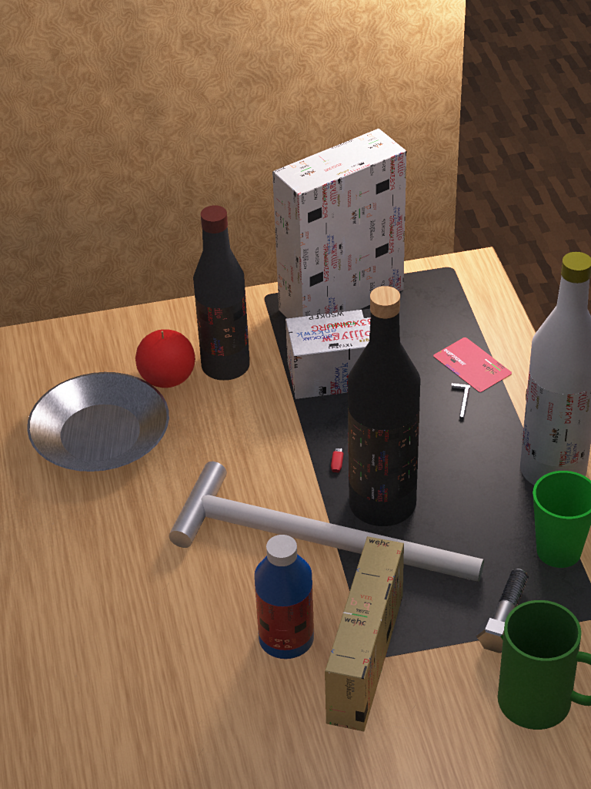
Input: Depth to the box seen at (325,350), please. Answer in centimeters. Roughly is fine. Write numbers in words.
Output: One hundred ninety-one centimetres
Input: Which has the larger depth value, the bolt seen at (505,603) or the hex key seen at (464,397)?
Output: The hex key
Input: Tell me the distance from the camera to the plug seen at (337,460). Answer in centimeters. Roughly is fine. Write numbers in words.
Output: One hundred eighty-seven centimetres
